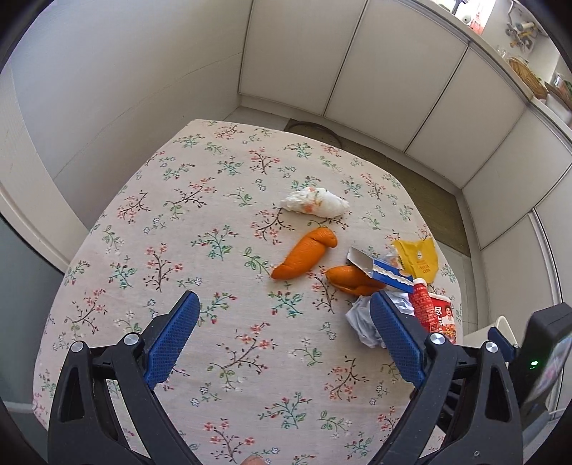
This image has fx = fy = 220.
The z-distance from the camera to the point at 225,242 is 10.4 inches.
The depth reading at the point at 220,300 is 8.9 inches.
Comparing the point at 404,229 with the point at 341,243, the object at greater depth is the point at 404,229.
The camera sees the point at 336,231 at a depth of 12.0 inches.
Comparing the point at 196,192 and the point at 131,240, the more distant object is the point at 196,192.
